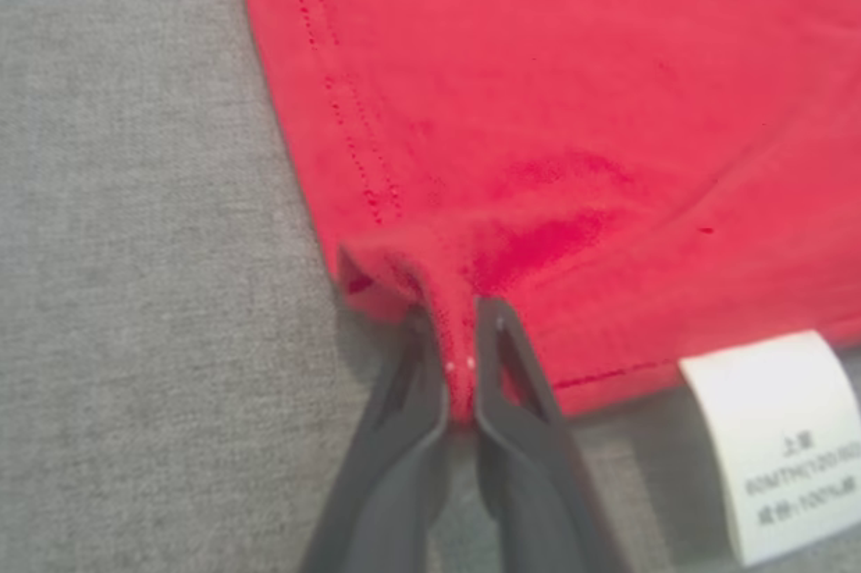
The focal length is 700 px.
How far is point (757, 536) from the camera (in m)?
0.10
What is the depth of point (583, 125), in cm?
15.6
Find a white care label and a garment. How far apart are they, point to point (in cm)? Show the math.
White care label: at (772, 387), depth ~ 10.4 cm
Garment: at (779, 39), depth ~ 17.9 cm
Difference in the image plane ~ 8.0 cm
Depth difference = 17.9 - 10.4 = 7.5 cm
Distance = sqrt(difference in the image plane**2 + depth difference**2) = sqrt(8.0**2 + 7.5**2) = 11.0 cm
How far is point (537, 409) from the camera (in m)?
0.08
